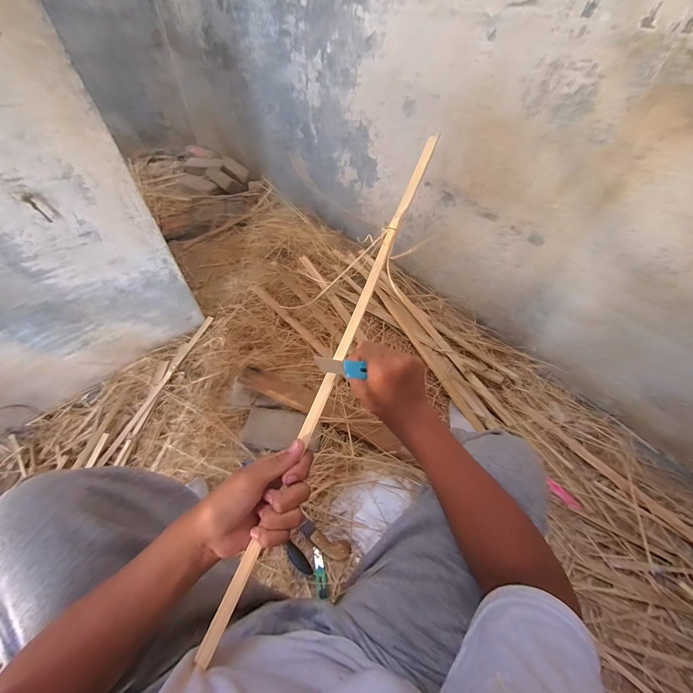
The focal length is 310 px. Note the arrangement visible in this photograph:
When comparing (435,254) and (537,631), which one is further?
(435,254)

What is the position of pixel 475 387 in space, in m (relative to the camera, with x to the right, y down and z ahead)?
(0.385, 0.123, 0.928)

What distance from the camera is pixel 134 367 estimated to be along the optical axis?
958 mm

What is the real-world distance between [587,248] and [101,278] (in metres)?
1.16

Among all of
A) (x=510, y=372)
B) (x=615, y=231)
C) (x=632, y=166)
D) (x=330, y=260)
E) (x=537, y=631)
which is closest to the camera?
(x=537, y=631)

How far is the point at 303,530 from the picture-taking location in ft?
2.40

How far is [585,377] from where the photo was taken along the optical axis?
900 millimetres

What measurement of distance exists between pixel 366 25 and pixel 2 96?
2.684 ft

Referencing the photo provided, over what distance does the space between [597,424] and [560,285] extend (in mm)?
404

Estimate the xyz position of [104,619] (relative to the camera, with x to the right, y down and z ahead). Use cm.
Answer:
(-22.8, 25.7, 29.4)

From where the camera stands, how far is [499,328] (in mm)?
1035

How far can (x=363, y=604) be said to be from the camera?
40.5 centimetres

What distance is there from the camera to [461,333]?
1100 millimetres

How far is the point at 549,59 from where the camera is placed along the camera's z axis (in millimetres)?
605

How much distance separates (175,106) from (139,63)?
0.25 m

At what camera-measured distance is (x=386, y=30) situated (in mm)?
797

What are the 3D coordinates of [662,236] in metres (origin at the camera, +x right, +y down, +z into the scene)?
(0.631, -0.221, 0.625)

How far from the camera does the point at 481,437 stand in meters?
0.48

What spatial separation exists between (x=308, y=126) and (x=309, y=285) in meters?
0.61

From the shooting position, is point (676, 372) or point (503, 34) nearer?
point (503, 34)

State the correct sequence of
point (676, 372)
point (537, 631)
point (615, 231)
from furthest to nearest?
point (676, 372) → point (615, 231) → point (537, 631)

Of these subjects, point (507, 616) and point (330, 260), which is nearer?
point (507, 616)

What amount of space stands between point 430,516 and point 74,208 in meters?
0.88
